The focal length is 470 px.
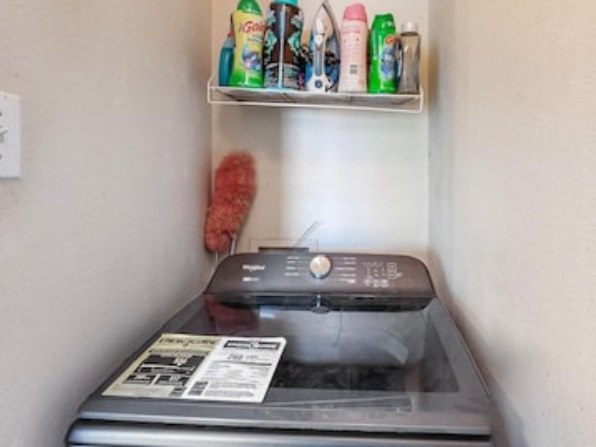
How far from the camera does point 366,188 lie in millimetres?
1673

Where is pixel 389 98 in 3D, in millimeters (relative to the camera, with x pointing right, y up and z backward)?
(290, 398, -1438)

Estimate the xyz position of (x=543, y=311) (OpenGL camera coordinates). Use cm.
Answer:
(37, -13, -72)

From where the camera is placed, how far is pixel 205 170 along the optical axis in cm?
159

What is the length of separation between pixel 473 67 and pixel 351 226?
76 centimetres

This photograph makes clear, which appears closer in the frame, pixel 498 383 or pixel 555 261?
pixel 555 261

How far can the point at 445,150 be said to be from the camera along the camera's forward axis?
1375 mm

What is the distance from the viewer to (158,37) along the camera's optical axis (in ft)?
3.68

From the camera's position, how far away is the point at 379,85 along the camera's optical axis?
1.37 m

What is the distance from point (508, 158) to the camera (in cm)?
86

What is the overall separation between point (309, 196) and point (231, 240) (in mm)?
315

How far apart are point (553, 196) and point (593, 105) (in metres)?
0.15

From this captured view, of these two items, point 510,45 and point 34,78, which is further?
point 510,45

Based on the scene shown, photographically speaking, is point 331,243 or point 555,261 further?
point 331,243

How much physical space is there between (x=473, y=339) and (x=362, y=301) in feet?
1.04

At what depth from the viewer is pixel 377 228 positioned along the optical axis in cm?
168

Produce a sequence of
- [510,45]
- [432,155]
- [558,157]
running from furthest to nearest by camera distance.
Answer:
[432,155] → [510,45] → [558,157]

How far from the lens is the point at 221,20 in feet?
5.36

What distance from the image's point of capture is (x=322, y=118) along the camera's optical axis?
5.43 ft

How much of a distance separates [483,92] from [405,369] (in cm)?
61

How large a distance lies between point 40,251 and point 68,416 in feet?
0.94

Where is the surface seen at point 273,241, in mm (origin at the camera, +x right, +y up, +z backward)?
(-87, -57, -1704)

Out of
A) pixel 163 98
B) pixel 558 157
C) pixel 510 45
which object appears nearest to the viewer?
pixel 558 157
